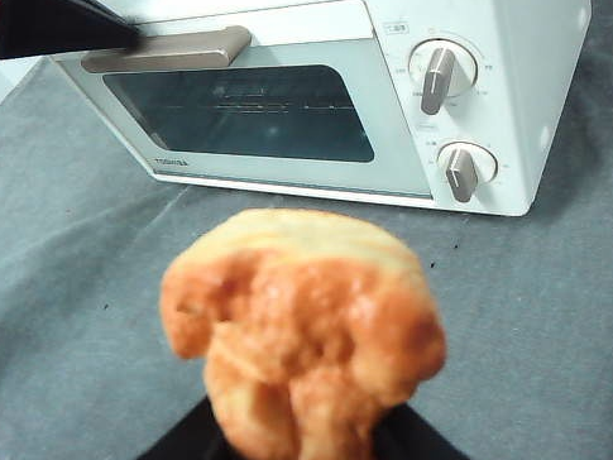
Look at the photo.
Estimate where the bread is relative to the camera in 3D, returning x, y, z in m with axes x right, y down, z forward.
[0.001, 0.013, 0.083]
